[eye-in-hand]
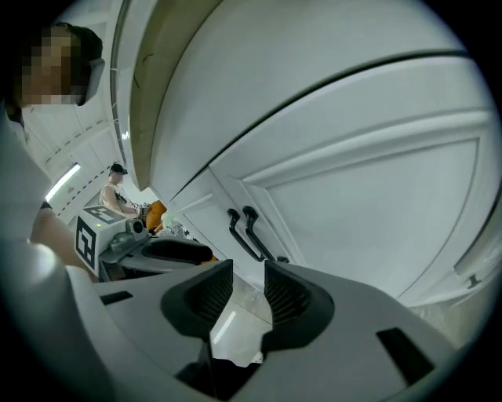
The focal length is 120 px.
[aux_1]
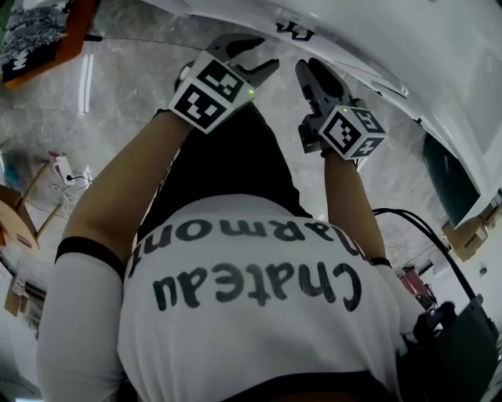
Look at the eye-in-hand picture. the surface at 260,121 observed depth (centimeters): 7.1
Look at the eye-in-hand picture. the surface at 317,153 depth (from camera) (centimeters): 6.6
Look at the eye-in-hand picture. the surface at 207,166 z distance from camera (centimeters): 12.9
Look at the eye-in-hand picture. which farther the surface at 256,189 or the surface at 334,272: surface at 334,272
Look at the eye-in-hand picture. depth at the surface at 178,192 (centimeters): 22.0
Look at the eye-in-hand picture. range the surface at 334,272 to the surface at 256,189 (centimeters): 17.4
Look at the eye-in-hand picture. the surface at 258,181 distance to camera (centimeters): 10.7
